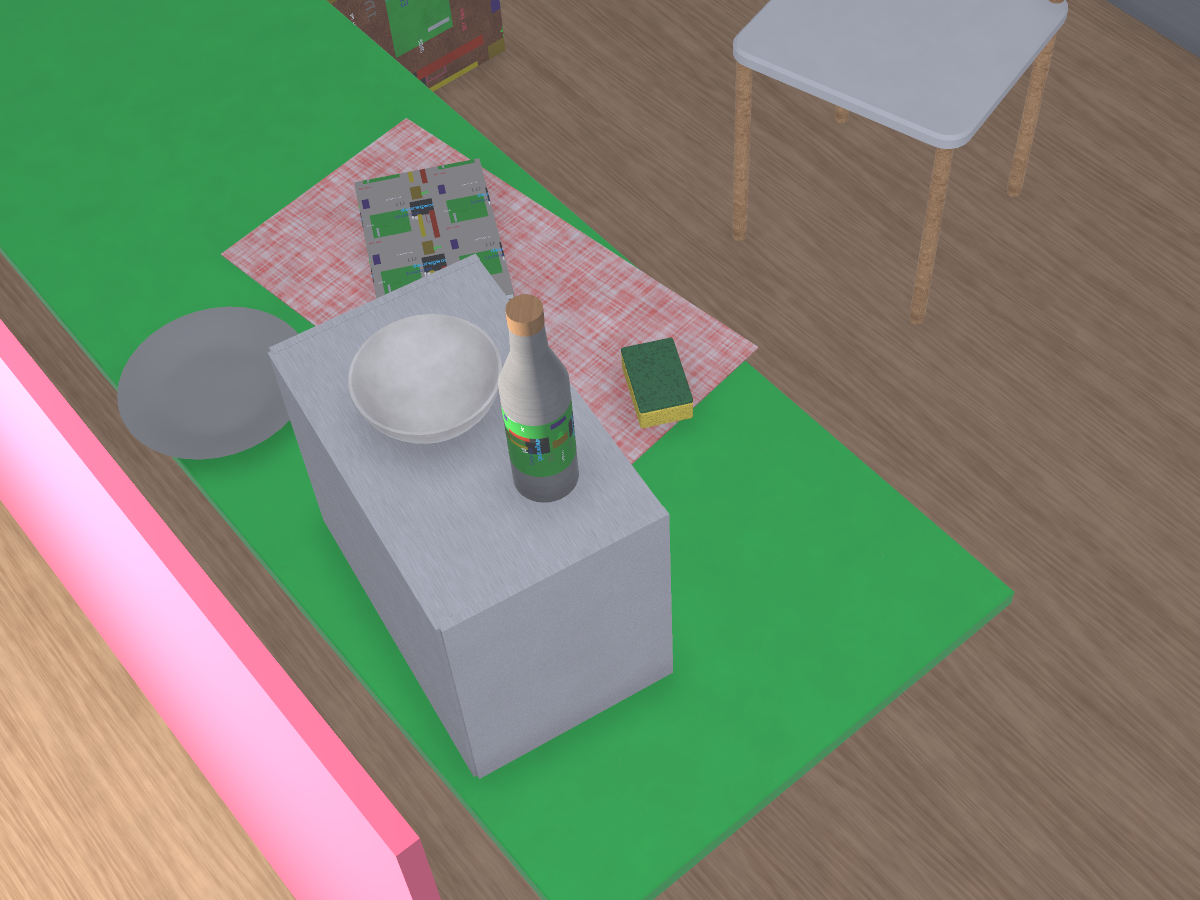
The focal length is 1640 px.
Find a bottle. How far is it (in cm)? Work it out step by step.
Position in the image: (537, 407)
Edges: (501, 403), (570, 392)
Apparent size = √((570 - 501)² + (403 - 392)²) = 70 px
Physical size ≈ 5.7 cm
Depth = focal length · physical size / apparent size = 1640 · 5.7 / 70 = 133.5 cm
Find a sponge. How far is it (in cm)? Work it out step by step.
Position in the image: (657, 382)
Edges: (645, 343), (669, 422)
Apparent size = √((669 - 645)² + (422 - 343)²) = 83 px
Physical size ≈ 10.0 cm
Depth = focal length · physical size / apparent size = 1640 · 10.0 / 83 = 197.6 cm
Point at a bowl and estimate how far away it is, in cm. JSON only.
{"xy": [425, 378], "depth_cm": 155.6}
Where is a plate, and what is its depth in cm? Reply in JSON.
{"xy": [205, 384], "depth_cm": 195.0}
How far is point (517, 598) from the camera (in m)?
1.424
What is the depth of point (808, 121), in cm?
329.2
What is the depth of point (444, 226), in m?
2.069
